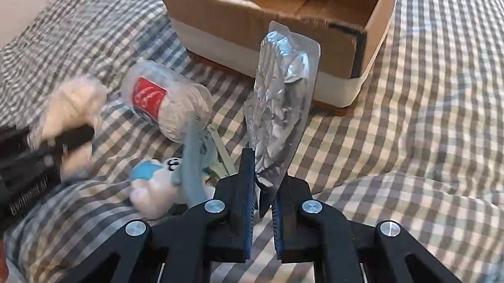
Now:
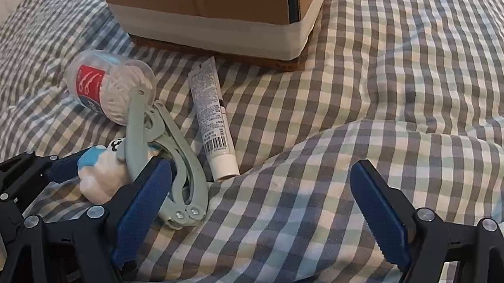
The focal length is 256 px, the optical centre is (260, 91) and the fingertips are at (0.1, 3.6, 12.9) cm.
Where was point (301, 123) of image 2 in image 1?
[343, 168]
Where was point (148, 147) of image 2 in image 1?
[202, 173]
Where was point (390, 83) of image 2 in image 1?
[426, 141]
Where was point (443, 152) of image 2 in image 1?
[459, 213]
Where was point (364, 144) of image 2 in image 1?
[394, 198]
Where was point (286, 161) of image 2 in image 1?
[326, 203]
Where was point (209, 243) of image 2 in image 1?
[250, 265]
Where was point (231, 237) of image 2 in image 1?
[270, 263]
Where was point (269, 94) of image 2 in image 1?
[318, 136]
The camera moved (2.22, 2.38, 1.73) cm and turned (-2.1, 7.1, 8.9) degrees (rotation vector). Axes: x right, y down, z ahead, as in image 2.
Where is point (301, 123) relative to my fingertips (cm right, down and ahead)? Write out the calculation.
Match in image 1: (343, 168)
Lens distortion: too large to triangulate
Depth by eye ~ 19.7 cm
Right of the camera = (x - centre x) * depth / focal length = (301 - 260) * 19.7 / 256 = 3.2 cm
Down from the camera = (y - centre y) * depth / focal length = (123 - 91) * 19.7 / 256 = 2.5 cm
Offset = (right, down, depth) - fingertips = (3.2, 2.5, 19.7) - (0.1, 3.6, 12.9) = (3.1, -1.1, 6.8) cm
Is that point where the fingertips would close? no
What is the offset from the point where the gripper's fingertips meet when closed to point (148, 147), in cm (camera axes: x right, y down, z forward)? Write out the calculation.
Match in image 1: (202, 173)
Lens distortion: too large to triangulate
Depth by eye ~ 16.6 cm
Right of the camera ~ -7.9 cm
Down from the camera ~ 4.0 cm
Offset = (right, down, depth) - fingertips = (-7.9, 4.0, 16.6) - (0.1, 3.6, 12.9) = (-8.0, 0.4, 3.7) cm
Is that point where the fingertips would close? no
